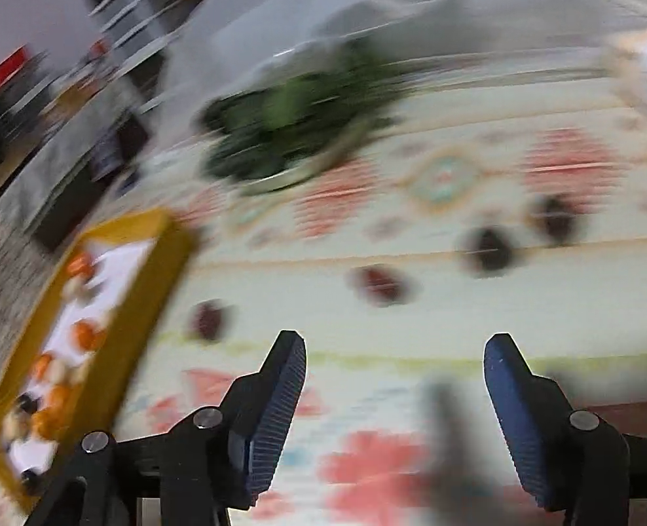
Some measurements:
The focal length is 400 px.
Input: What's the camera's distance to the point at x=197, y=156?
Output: Roughly 54.8 centimetres.
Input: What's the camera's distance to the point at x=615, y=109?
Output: Roughly 23.9 centimetres.
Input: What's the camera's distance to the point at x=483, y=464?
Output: Roughly 15.2 centimetres.
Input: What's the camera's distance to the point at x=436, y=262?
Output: Roughly 23.6 centimetres.
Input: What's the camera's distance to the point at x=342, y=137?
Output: Roughly 34.2 centimetres.
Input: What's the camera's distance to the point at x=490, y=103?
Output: Roughly 31.6 centimetres.
